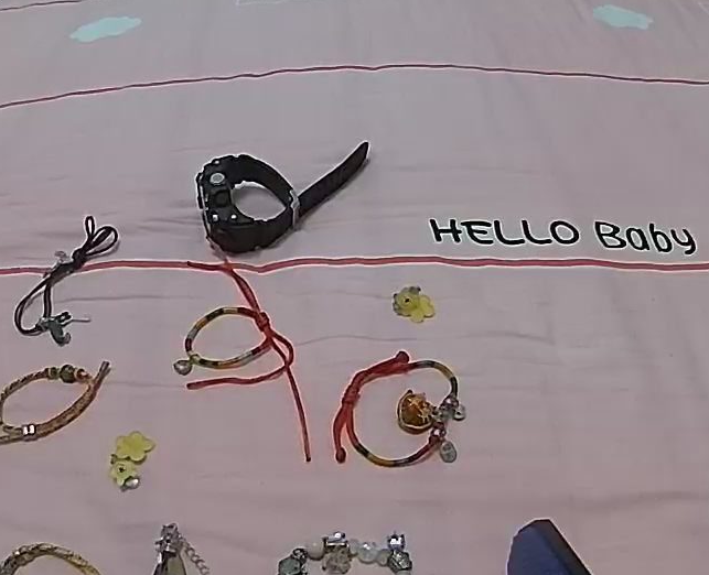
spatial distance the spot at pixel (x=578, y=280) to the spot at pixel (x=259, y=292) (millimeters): 204
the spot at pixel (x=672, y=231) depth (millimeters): 460
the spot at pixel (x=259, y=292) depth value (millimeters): 416
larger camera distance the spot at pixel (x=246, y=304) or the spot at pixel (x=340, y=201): spot at pixel (x=340, y=201)
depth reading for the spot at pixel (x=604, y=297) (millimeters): 413
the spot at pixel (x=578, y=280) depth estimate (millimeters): 423
